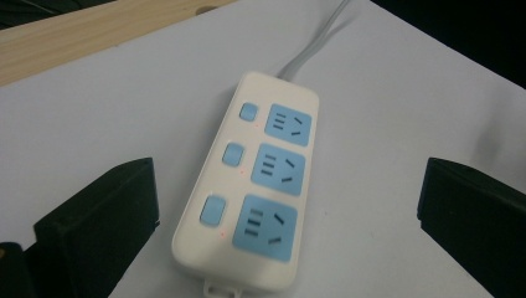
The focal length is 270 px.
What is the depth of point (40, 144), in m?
0.184
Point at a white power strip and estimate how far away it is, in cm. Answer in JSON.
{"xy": [238, 235], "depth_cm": 15.2}
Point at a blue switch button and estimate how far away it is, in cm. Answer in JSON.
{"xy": [213, 205], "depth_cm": 15.8}
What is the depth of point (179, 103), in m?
0.232
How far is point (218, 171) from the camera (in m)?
0.172
